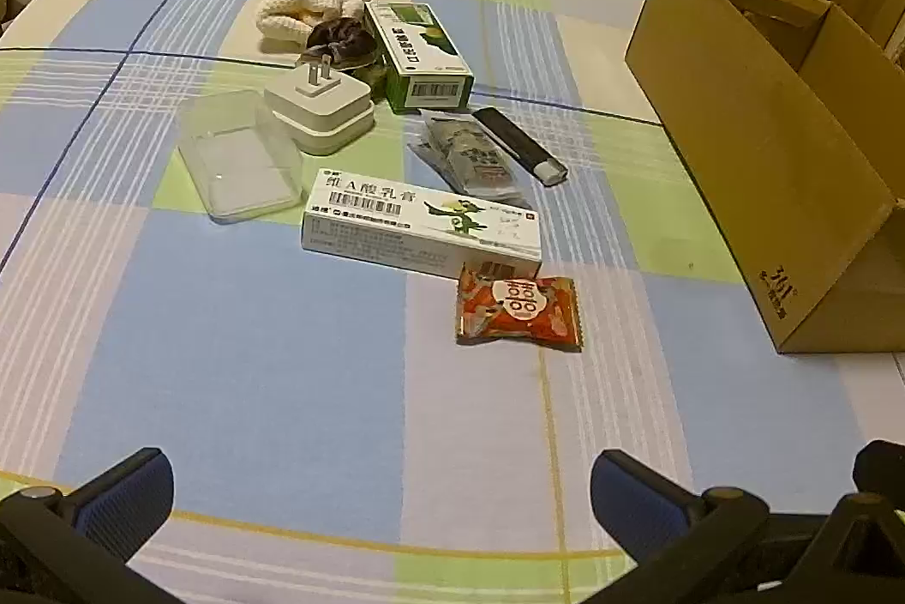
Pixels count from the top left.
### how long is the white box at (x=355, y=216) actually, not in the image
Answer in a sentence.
Measured end to end, the white box at (x=355, y=216) is approximately 0.123 metres.

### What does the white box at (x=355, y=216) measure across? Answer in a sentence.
Side to side, the width of the white box at (x=355, y=216) is about 0.044 metres.

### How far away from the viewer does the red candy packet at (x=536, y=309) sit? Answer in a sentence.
Along the camera's viewing axis, the red candy packet at (x=536, y=309) is 0.317 metres out.

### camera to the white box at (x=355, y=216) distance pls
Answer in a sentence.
Looking through the camera, the white box at (x=355, y=216) is about 0.325 metres away.

